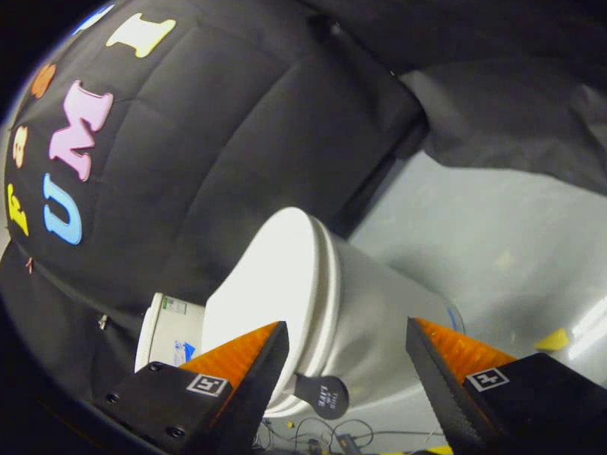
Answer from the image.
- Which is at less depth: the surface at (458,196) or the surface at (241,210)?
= surface at (458,196)
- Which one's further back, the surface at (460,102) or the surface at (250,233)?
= surface at (250,233)
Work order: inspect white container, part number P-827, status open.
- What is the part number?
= P-827
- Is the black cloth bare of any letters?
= No, colourful letters are attached to it.
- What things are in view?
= A large white bin-like container, a smaller white container, black cloth with colourful letters, cables, a pale floor and two gripper fingers.
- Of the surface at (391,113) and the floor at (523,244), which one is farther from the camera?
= surface at (391,113)
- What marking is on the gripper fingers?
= Each finger has a small black-and-white square marker.
